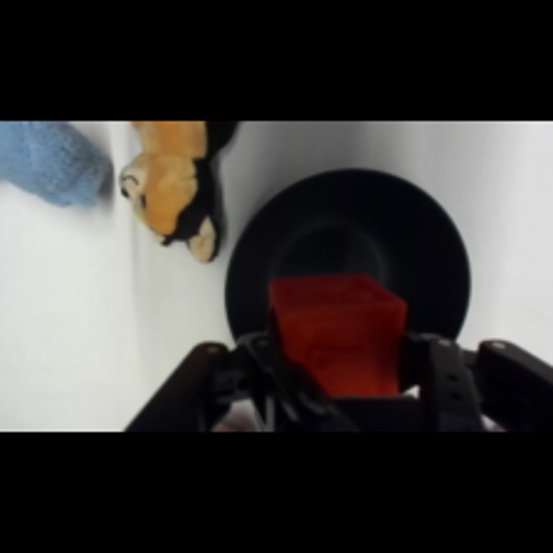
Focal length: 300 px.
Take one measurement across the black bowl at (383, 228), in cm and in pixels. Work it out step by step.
Real span ≈ 16.2 cm
Edges: (235, 254), (465, 254)
Span in pixels = 465 - 235 = 230 px
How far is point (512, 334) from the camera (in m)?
0.284
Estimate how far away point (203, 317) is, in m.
0.279
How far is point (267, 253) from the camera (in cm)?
25.4
